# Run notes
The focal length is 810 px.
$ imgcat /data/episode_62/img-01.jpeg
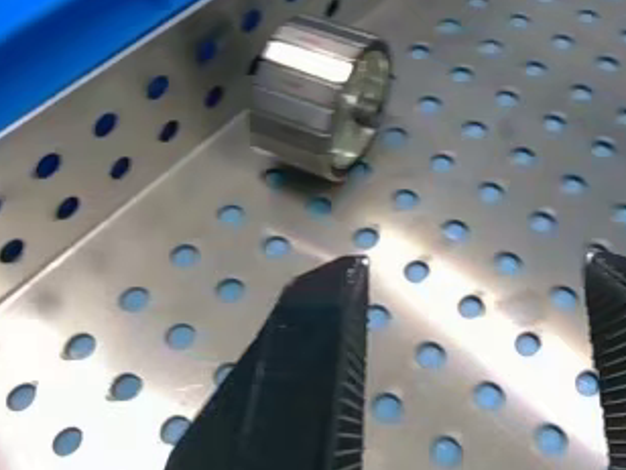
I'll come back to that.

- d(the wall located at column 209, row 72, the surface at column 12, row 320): 3in.
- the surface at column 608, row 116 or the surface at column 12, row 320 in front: The surface at column 12, row 320.
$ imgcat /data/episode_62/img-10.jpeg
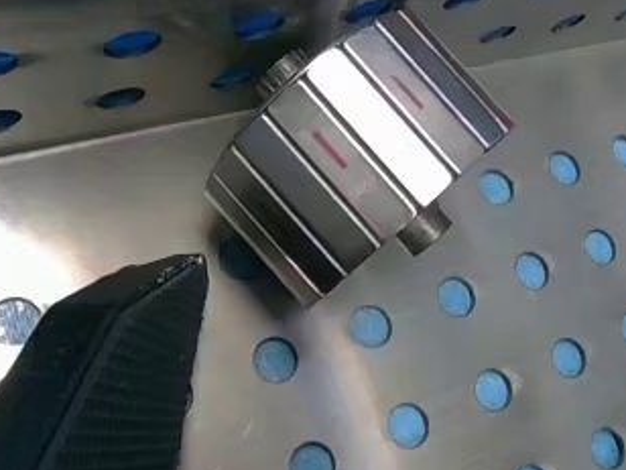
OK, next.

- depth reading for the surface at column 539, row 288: 6in.
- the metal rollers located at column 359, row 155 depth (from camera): 4in.
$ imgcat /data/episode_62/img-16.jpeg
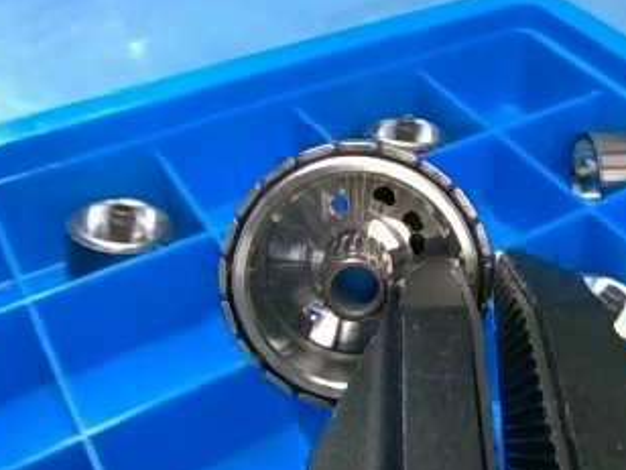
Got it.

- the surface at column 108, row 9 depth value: 17in.
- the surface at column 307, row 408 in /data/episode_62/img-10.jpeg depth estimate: 5in.
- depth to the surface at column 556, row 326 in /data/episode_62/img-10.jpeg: 6in.
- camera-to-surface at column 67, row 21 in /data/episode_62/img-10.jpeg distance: 4in.
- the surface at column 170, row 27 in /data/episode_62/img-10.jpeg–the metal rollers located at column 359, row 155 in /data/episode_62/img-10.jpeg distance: 1in.
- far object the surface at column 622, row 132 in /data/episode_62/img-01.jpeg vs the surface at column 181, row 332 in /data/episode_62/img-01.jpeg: The surface at column 622, row 132 in /data/episode_62/img-01.jpeg.
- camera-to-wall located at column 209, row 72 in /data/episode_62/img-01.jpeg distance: 8in.
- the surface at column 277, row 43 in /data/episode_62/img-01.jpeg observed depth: 8in.
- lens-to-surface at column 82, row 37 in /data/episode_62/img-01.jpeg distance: 7in.
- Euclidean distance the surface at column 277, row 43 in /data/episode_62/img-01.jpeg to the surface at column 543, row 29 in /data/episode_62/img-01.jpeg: 4in.
